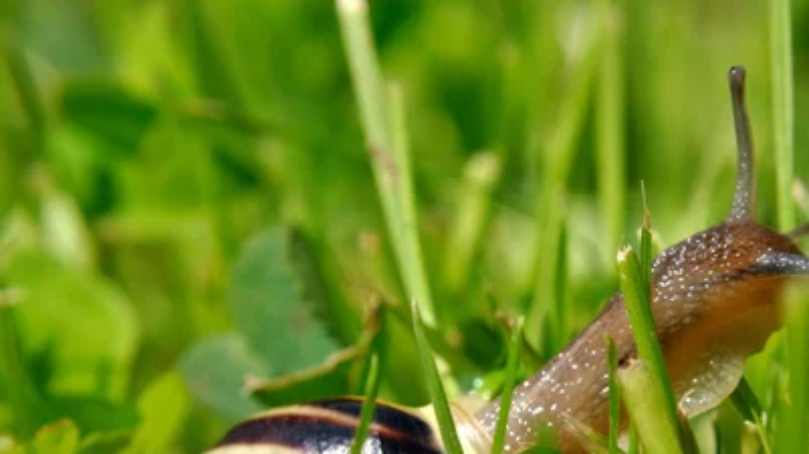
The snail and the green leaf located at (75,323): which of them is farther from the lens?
The green leaf
